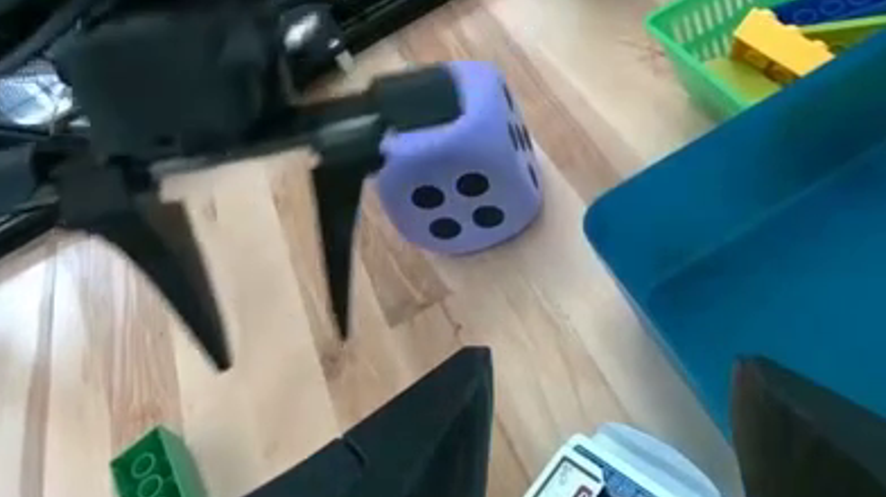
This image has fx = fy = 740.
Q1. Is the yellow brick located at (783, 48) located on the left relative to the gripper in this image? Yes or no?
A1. No

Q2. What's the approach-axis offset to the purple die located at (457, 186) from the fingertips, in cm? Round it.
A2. 28 centimeters

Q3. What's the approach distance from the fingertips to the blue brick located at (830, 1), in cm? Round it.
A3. 35 centimeters

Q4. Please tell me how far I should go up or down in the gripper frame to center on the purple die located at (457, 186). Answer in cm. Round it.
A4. 5 centimeters down

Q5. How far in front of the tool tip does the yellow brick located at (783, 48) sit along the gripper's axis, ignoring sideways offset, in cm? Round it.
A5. 30 centimeters

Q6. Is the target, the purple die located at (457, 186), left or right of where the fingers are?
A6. Left

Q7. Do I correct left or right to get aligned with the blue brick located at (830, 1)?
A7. Right

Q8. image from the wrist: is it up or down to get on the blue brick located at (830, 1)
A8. Up

